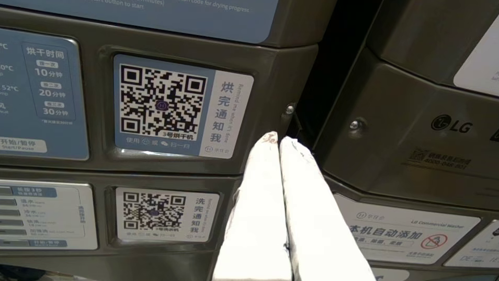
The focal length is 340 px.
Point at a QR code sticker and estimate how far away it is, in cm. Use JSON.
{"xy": [161, 93], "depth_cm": 25.6}
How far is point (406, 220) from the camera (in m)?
0.399
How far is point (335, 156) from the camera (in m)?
0.351
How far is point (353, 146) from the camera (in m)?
0.336
